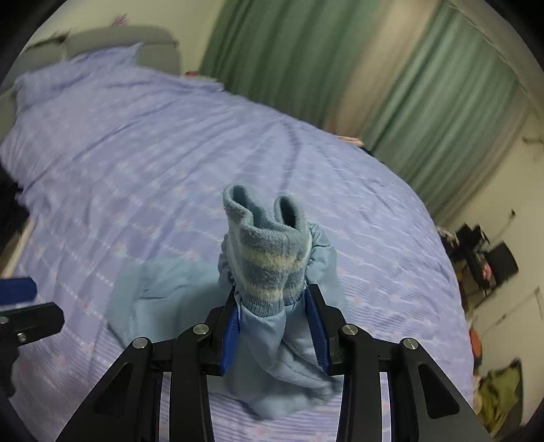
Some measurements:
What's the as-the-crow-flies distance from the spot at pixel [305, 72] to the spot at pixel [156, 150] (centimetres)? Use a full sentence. From the spot at pixel [305, 72] to the spot at pixel [156, 150] it is 171.0 cm.
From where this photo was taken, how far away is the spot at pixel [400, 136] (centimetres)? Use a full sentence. From the viewpoint of this photo, the spot at pixel [400, 136] is 156.9 cm away.
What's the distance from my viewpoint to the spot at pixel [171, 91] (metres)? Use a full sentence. In this image, the depth of the spot at pixel [171, 91] is roughly 0.681 m.
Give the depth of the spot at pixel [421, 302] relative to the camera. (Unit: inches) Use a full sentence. From where the picture was taken, the spot at pixel [421, 302] is about 17.6 in away.
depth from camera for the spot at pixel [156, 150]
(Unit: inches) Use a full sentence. The spot at pixel [156, 150] is at a depth of 16.9 in.
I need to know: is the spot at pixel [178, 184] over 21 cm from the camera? Yes
